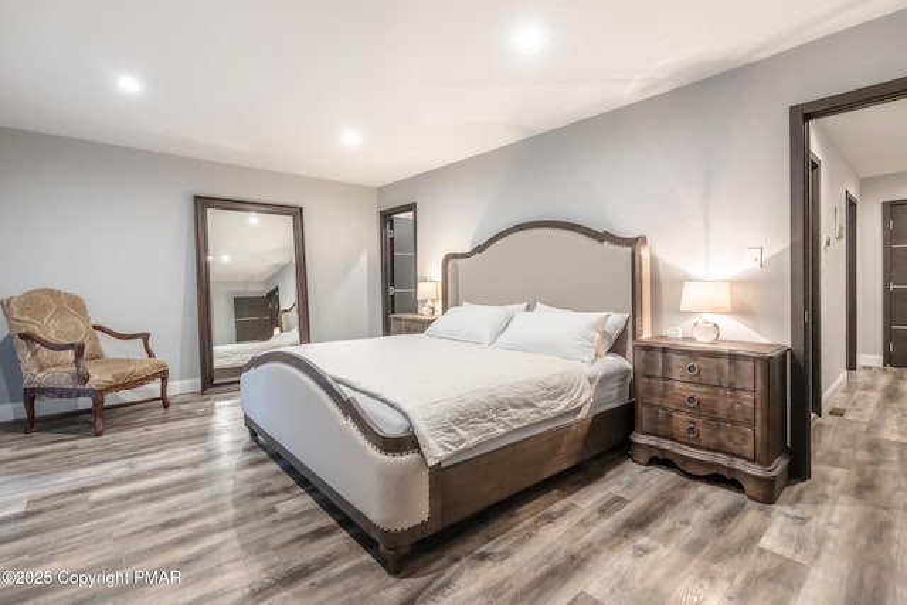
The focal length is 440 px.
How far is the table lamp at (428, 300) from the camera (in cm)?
501.2
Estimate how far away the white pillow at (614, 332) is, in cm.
314.8
